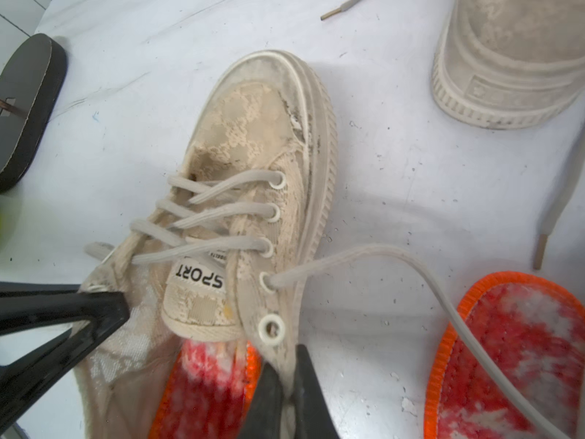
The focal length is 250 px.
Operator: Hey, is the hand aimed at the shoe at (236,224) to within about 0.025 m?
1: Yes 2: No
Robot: 2: No
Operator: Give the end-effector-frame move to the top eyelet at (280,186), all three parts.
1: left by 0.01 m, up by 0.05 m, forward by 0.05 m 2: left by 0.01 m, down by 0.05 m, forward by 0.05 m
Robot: 1: left by 0.01 m, up by 0.05 m, forward by 0.05 m
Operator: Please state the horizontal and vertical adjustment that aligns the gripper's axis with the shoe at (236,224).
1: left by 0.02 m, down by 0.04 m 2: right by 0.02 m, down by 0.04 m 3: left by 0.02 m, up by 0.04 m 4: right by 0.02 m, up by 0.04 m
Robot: 3: left by 0.02 m, up by 0.04 m
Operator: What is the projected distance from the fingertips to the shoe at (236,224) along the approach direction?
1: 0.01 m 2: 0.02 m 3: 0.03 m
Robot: 3: 0.03 m
